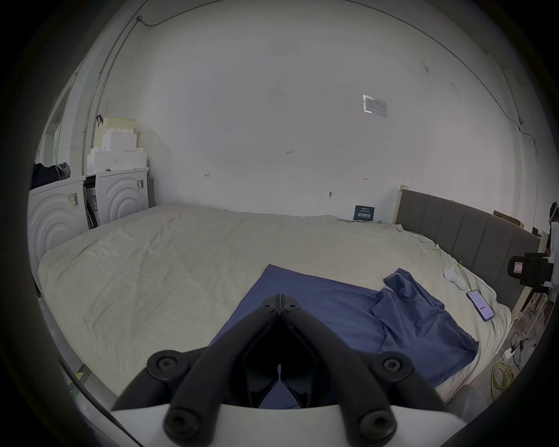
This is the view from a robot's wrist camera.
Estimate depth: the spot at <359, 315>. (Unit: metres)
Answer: ~0.327 metres.
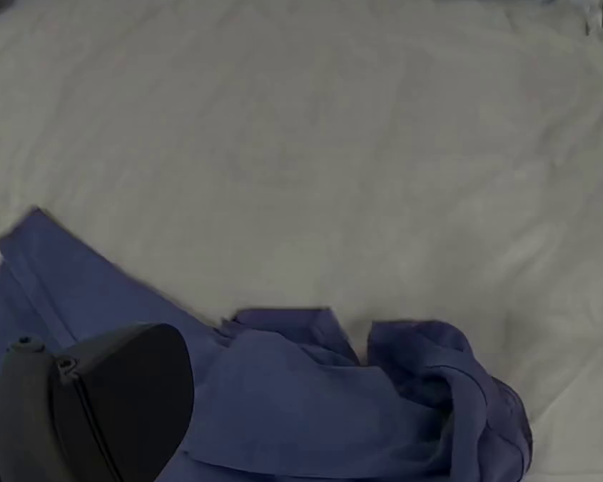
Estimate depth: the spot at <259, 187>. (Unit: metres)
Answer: ~0.441 metres.
